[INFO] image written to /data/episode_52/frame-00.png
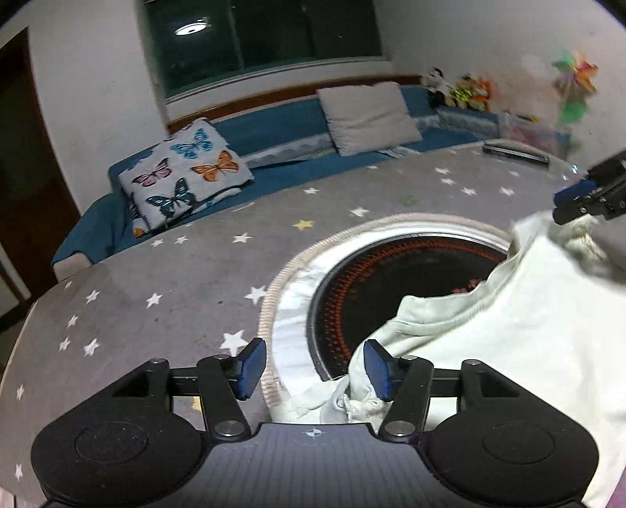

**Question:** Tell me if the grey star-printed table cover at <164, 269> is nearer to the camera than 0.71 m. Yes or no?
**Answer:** Yes.

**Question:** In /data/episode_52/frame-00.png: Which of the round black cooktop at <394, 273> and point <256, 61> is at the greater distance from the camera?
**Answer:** Point <256, 61>.

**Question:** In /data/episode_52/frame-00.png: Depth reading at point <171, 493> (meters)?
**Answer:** 0.036 m.

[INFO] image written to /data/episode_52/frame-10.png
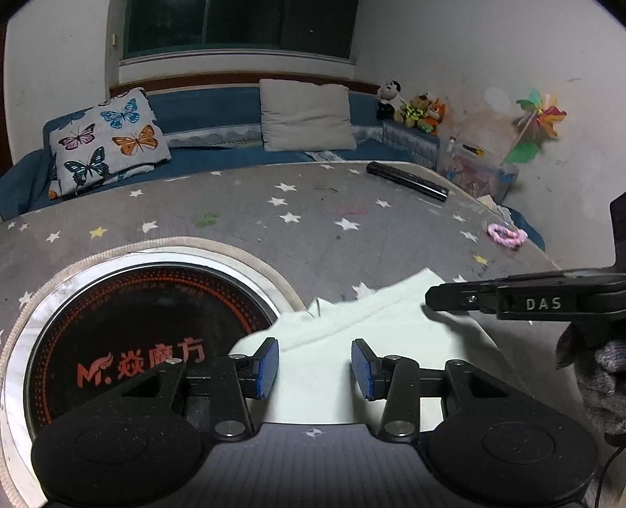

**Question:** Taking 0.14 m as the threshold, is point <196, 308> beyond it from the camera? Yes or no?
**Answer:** Yes.

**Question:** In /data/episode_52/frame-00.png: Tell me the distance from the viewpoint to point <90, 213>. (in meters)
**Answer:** 1.161 m.

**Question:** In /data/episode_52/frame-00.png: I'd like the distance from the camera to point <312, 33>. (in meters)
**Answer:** 1.959 m.

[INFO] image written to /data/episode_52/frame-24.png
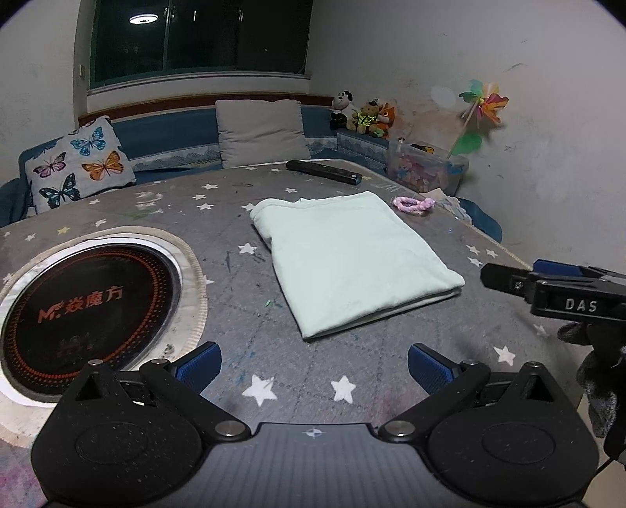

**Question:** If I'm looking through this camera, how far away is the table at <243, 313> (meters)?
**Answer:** 0.251 m.

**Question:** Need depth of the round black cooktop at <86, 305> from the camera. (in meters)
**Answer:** 0.232 m.

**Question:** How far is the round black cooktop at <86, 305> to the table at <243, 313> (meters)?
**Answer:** 0.174 m.

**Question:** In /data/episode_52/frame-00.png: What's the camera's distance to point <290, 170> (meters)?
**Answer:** 1.573 m.

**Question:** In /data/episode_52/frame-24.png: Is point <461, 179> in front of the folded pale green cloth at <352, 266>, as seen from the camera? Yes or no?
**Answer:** No.

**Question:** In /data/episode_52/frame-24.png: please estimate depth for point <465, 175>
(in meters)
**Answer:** 1.473 m.

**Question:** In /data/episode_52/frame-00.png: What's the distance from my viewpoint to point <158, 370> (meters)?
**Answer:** 0.082 m.

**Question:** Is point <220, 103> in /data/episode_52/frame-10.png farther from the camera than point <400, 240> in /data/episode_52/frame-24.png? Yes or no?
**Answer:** Yes.

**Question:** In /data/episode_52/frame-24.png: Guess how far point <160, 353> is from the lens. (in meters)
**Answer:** 0.202 m.

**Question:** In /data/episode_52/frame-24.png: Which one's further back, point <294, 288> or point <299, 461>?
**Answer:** Point <294, 288>.

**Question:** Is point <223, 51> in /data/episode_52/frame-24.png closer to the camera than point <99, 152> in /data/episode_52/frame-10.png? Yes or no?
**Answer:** No.

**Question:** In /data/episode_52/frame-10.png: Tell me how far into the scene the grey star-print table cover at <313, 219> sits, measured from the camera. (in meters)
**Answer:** 0.365 m.

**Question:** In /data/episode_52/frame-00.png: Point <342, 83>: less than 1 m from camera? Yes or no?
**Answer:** No.

